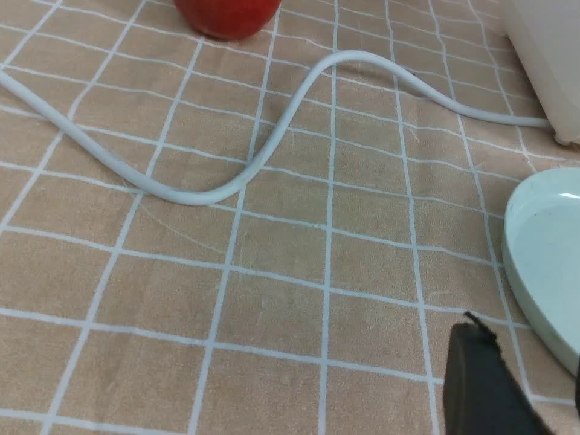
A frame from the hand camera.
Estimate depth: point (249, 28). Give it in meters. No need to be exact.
It's roughly 0.37 meters from the lens.
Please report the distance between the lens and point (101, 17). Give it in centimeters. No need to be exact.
Approximately 36 centimeters.
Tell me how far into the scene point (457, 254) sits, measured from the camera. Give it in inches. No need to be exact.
Around 12 inches.
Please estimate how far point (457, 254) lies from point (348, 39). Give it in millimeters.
214 millimeters
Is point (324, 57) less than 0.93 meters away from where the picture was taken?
Yes
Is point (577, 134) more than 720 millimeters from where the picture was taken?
No
